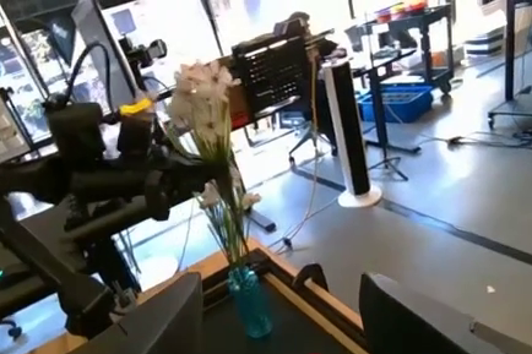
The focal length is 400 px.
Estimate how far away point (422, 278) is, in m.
1.996
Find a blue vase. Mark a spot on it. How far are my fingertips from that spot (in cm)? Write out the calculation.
Where the fingertips would meet: at (291, 288), depth ~ 10.9 cm
Blue vase: at (243, 283), depth ~ 68.3 cm
Forward = object depth - fingertip depth = 68.3 - 10.9 = 57.4 cm
Right of the fingertips ~ -2.7 cm
Down from the fingertips ~ 8.9 cm
Distance = sqrt(forward**2 + right**2 + down**2) = sqrt(57.4**2 + (-2.7)**2 + 8.9**2) = 58.1 cm
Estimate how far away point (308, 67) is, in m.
2.506
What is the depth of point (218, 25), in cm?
353.4
